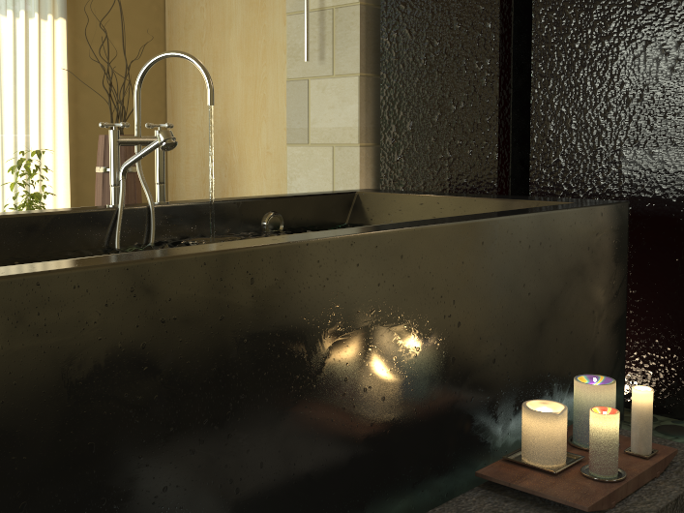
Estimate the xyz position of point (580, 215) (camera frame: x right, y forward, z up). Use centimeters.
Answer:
(68, 250, 12)

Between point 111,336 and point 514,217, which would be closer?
point 111,336

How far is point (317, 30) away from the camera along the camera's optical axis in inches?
153

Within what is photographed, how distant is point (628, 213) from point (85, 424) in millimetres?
1942

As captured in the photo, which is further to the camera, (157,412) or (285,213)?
(285,213)

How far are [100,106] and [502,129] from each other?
2564mm

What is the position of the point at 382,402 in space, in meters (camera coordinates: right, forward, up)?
(0.09, 1.88, -0.31)

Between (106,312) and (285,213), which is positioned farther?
(285,213)

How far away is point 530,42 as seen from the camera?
3508 millimetres

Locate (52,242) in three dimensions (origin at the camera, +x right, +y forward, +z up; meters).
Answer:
(-0.79, 2.32, 0.04)

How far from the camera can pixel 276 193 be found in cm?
463

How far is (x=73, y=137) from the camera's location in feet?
15.6

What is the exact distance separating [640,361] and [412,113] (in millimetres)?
1320

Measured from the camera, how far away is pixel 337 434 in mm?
1781

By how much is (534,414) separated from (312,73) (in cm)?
241

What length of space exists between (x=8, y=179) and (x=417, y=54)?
2311mm

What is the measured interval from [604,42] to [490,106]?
50 centimetres

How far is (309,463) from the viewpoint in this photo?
1.72 m

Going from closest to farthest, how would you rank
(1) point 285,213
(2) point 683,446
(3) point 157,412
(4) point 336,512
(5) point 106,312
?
(5) point 106,312 < (3) point 157,412 < (4) point 336,512 < (2) point 683,446 < (1) point 285,213

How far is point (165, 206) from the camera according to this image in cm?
259

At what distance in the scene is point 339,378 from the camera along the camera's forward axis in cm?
177

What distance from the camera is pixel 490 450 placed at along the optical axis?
7.31 feet

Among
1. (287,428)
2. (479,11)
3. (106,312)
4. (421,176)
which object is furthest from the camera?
(421,176)
